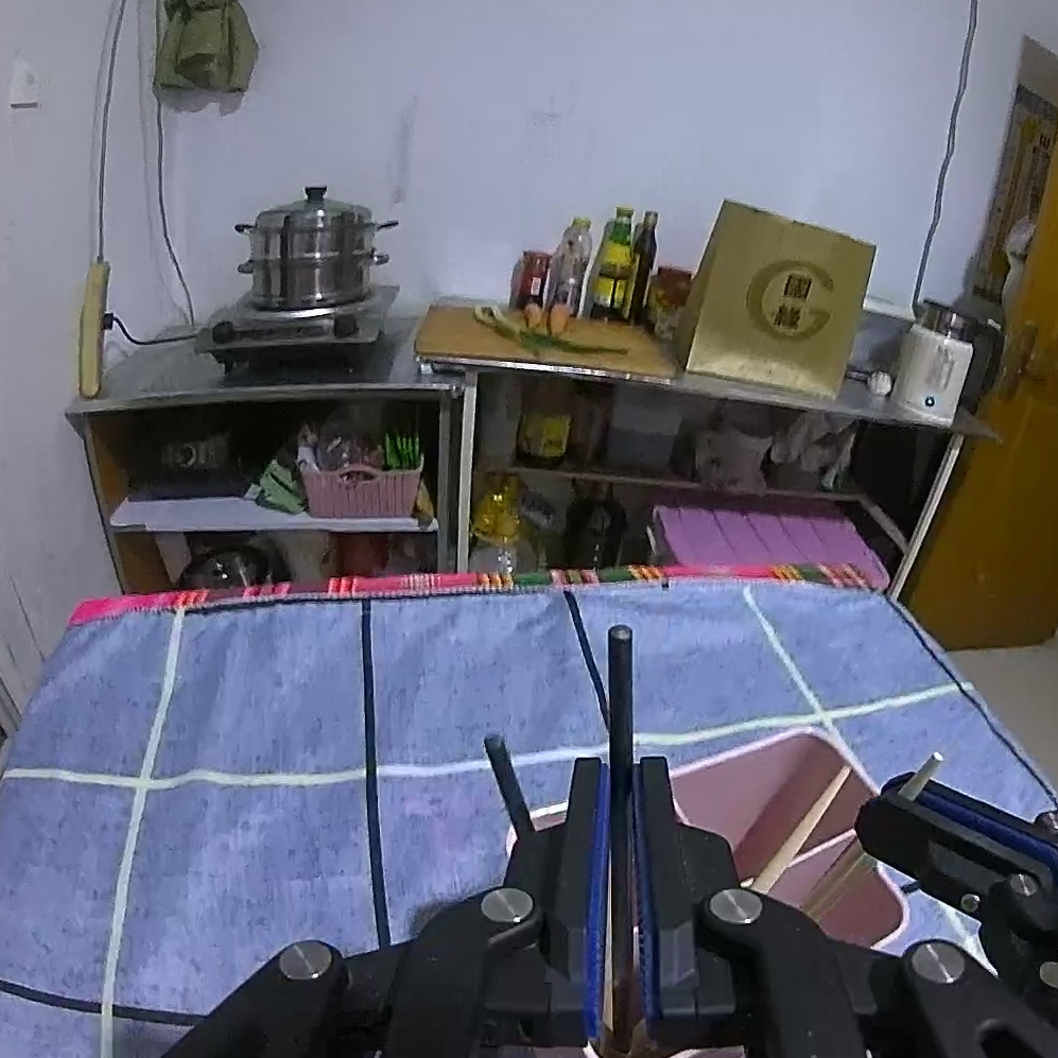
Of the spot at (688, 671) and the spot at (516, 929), the spot at (516, 929) is higher.
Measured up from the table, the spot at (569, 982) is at 25.0 centimeters.
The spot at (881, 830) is 20.5 centimeters above the table.
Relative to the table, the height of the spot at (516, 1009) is 25.0 centimeters.
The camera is 33.0 centimeters above the table.
